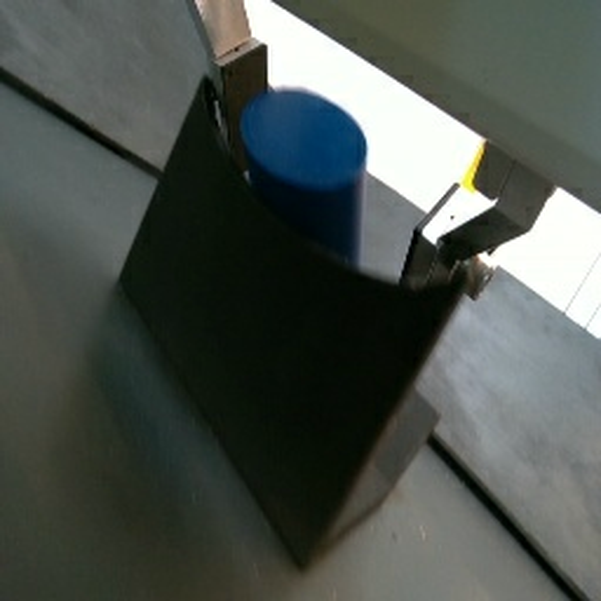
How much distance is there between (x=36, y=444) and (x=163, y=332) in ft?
0.218

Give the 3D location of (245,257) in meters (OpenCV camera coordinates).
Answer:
(-0.016, -0.012, 0.125)

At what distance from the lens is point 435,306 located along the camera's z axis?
0.093 meters

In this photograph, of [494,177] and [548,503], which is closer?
[494,177]

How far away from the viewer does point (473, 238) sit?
100mm

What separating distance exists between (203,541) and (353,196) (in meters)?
0.086

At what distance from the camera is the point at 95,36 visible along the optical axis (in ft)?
1.083

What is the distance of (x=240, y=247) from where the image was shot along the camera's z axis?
127 mm

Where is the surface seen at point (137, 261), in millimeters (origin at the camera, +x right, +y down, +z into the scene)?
(-66, -13, 156)

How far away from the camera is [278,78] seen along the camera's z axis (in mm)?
704

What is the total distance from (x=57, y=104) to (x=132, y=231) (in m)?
0.153

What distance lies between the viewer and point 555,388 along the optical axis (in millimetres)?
323

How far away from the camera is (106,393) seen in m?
0.104

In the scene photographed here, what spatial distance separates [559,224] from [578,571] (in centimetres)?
34.8

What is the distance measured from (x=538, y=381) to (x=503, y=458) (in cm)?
7.8

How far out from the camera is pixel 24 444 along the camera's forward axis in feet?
0.249

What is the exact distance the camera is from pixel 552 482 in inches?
10.93

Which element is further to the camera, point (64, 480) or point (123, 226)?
point (123, 226)

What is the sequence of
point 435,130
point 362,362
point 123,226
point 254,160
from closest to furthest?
point 362,362 < point 254,160 < point 123,226 < point 435,130

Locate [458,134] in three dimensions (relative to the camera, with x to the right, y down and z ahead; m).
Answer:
(0.248, -0.189, 0.547)

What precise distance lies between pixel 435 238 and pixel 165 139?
0.353 m

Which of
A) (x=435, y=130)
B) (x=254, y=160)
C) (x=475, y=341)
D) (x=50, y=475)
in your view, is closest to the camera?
(x=50, y=475)

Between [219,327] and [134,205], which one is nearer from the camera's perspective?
[219,327]
